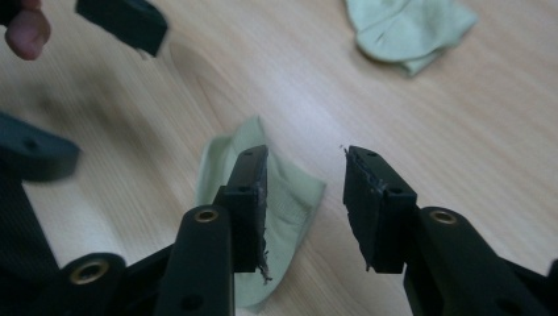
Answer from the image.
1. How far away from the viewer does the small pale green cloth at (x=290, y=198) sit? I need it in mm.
About 168 mm
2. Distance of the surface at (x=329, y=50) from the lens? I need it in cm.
About 21.3 cm
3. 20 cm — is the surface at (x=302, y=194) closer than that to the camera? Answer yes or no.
Yes
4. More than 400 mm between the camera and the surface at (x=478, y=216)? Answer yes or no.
No
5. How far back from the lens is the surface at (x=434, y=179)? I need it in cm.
About 17.5 cm
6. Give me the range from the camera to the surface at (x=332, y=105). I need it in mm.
About 194 mm
